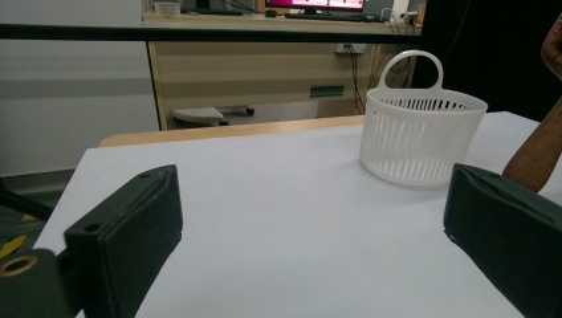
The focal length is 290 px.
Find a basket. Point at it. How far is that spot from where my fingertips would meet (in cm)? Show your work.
Where the fingertips would meet: pixel (305, 178), depth ≈ 11.4 cm
Basket: pixel (422, 121), depth ≈ 29.5 cm
Forward = object depth - fingertip depth = 29.5 - 11.4 = 18.1 cm
Right of the fingertips ≈ 13.5 cm
Down from the fingertips ≈ -4.7 cm
Distance = √(forward² + right² + down²) = √(18.1² + 13.5² + (-4.7)²) = 23.1 cm
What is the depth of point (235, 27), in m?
1.264
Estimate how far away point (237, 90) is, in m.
1.470
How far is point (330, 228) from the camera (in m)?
0.269
